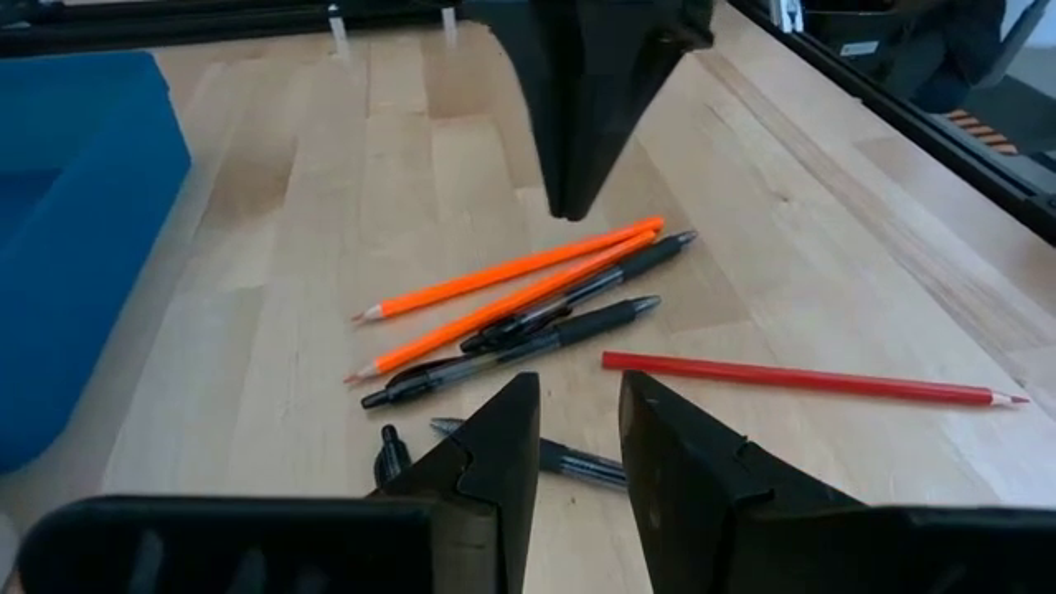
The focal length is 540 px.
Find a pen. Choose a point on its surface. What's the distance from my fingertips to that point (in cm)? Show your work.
Where the fingertips would meet: pixel (582, 395), depth ≈ 11.0 cm
Pen: pixel (614, 315), depth ≈ 24.7 cm
Forward = object depth - fingertip depth = 24.7 - 11.0 = 13.7 cm
Right of the fingertips ≈ 2.8 cm
Down from the fingertips ≈ -1.3 cm
Straight-line distance = sqrt(forward^2 + right^2 + down^2) = sqrt(13.7^2 + 2.8^2 + (-1.3)^2) = 14.0 cm
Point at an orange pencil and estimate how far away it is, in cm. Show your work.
Location: (588, 266)
Edge pixels: (345, 382), (655, 234)
Apparent size = sqrt((655 - 345)^2 + (382 - 234)^2) = 344 px
Real size ≈ 17.4 cm
Depth = focal length * real size / apparent size = 540 * 17.4 / 344 = 27.3 cm
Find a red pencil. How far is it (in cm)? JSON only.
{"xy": [695, 368], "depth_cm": 23.0}
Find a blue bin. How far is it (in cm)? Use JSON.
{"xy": [93, 147], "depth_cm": 24.3}
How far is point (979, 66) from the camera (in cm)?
110.3
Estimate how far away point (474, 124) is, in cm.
38.7
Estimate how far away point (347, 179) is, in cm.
34.1
